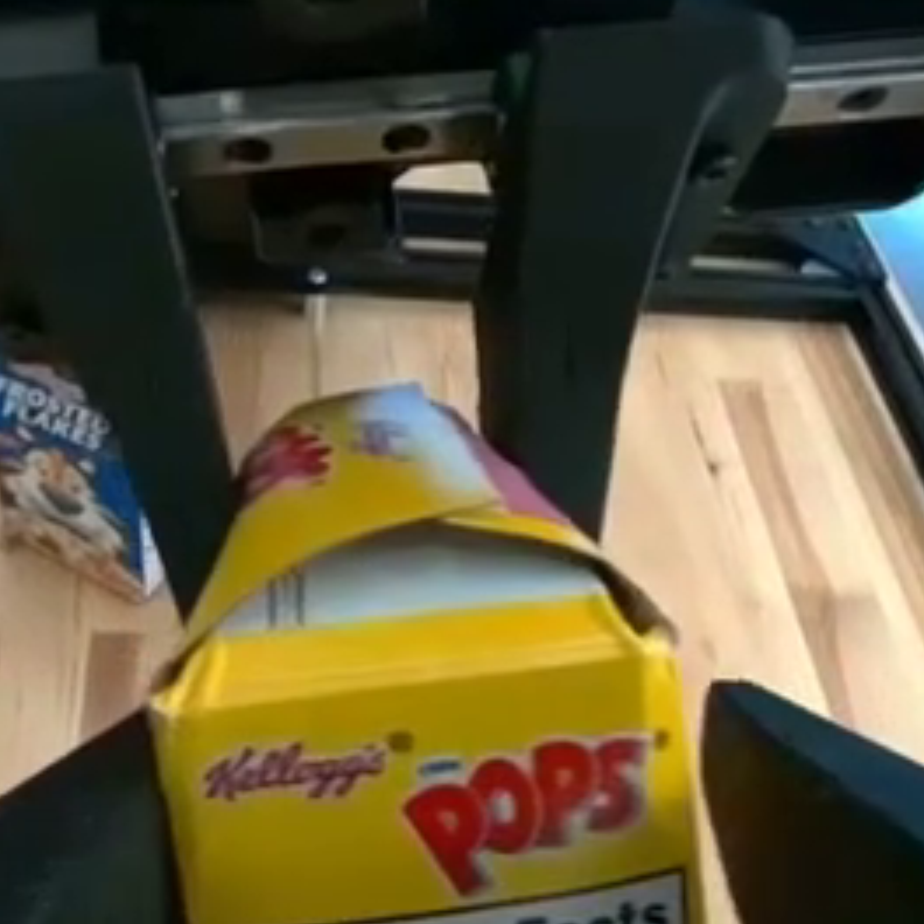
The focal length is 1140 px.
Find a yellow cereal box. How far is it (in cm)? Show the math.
Pixel: (428, 764)
Edge pixels: (169, 803), (692, 763)
Size in pixels = sqrt((692 - 169)**2 + (803 - 763)**2) = 525 px
Real size ~ 3.9 cm
Depth = focal length * real size / size in pixels = 1140 * 3.9 / 525 = 8.5 cm
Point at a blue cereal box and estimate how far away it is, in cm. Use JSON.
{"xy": [54, 456], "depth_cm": 43.3}
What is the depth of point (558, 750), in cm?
8.3
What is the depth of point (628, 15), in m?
0.132
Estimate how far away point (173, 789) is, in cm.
8.6
